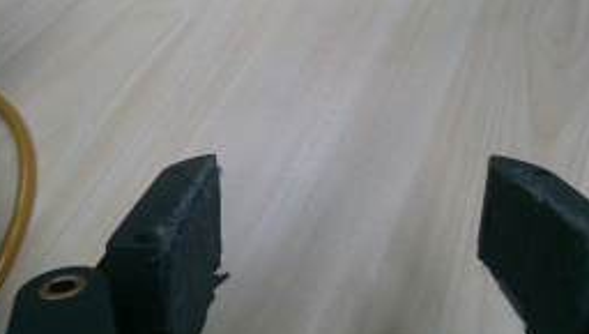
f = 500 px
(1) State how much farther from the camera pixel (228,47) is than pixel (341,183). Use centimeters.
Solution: around 4.4 centimetres
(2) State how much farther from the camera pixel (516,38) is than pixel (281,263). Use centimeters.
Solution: around 4.5 centimetres
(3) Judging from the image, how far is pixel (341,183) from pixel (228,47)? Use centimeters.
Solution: around 8.4 centimetres
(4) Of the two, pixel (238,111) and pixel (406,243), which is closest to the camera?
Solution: pixel (406,243)
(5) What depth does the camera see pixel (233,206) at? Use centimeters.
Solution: around 16.9 centimetres
